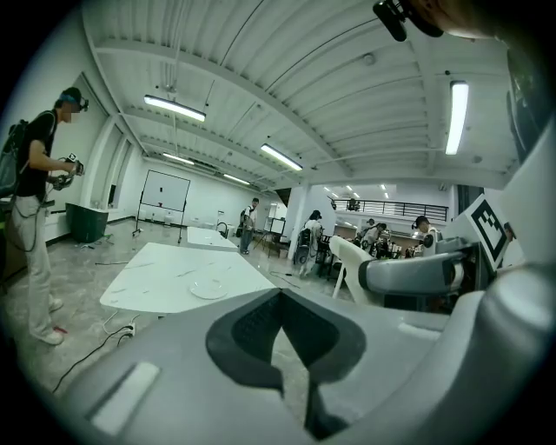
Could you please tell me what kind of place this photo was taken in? It was taken indoors, in a large room with pale walls, a ribbed ceiling and strip lights.
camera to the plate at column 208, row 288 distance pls roughly 0.47 m
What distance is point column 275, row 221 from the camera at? roughly 3.91 m
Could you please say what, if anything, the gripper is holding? The gripper doesn't appear to be holding anything.
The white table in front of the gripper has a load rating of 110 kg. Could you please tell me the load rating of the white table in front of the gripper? The white table's load rating is 110 kg.
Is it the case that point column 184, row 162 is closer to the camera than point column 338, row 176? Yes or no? no
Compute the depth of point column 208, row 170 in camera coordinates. roughly 4.60 m
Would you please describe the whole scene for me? A pale gripper with dark jaws is in the foreground, facing a white table with a round, plate-like item on it. A person wearing a cap and a backpack stands on the left holding a device, and several other people are further back. There is also a whiteboard on a stand towards the back of the room.
